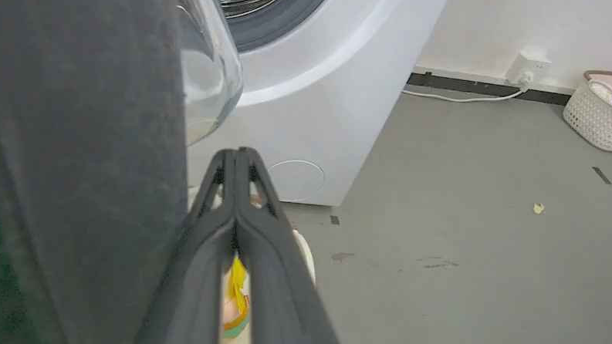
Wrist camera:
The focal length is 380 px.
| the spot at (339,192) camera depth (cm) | 71.9 |
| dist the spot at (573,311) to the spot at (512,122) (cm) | 61.0 |
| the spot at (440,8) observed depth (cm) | 47.6 |
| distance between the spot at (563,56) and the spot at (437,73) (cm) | 38.6 |
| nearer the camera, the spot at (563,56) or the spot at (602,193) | spot at (602,193) |
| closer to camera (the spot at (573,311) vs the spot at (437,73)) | spot at (573,311) |
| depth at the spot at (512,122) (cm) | 120.8 |
